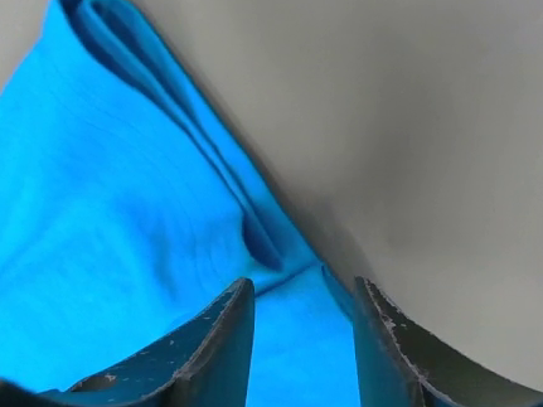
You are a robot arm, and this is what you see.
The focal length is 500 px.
Input: Tell me the distance from the viewpoint to the point at [198, 68]. I need it in cm.
Output: 16.7 centimetres.
Input: Find how much deeper the point at [45, 263] is than the point at [271, 72] in this image. I need it in cm.
Output: 5.6 centimetres.
Input: Between the point at [434, 154] and the point at [155, 294], which is nearer the lens?
Output: The point at [434, 154].
